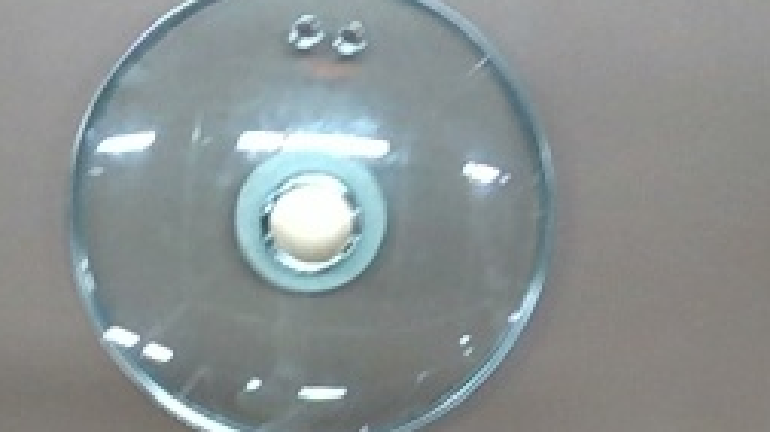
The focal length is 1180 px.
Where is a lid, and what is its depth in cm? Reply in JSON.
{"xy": [308, 217], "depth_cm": 52.5}
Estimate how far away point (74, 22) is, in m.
0.576
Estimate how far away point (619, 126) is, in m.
0.582
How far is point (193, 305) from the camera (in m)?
0.589
